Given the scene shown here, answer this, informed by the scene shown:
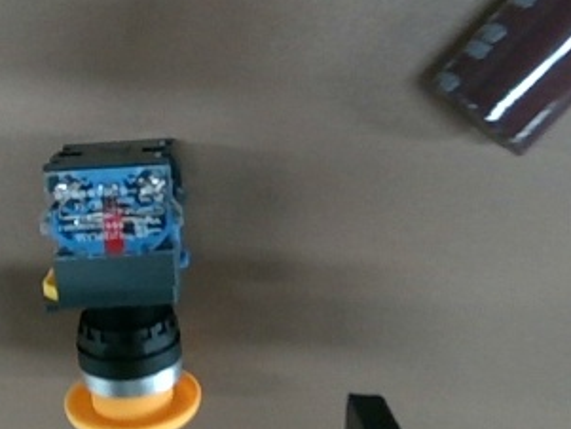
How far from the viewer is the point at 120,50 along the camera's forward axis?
196 millimetres

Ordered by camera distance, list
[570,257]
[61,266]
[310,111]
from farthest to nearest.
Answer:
[570,257]
[310,111]
[61,266]

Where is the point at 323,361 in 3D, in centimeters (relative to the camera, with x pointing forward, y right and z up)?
(23.6, 1.1, -4.5)

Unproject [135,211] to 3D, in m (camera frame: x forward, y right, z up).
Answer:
(0.184, -0.038, 0.001)

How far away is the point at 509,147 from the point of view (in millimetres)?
197

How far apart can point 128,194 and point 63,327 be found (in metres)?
0.07

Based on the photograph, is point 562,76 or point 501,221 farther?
point 501,221

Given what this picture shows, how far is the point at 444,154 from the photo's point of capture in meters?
0.22

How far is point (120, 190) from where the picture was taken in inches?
7.18

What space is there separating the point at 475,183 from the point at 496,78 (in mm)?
42

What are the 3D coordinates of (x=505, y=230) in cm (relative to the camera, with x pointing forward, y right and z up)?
(22.6, 6.3, -0.4)

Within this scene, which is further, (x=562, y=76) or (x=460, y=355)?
(x=460, y=355)

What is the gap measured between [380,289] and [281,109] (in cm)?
6.3

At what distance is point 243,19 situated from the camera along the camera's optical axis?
0.646 feet

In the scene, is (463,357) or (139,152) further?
(463,357)

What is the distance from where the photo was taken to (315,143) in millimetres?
211

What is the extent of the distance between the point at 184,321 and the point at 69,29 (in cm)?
9.5

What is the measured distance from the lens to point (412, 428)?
24.7cm

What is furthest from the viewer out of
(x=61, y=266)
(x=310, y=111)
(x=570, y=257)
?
(x=570, y=257)

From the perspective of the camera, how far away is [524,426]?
0.823 ft

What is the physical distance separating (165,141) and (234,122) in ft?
0.07

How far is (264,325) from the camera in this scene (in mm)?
230

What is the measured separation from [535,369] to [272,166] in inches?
4.16
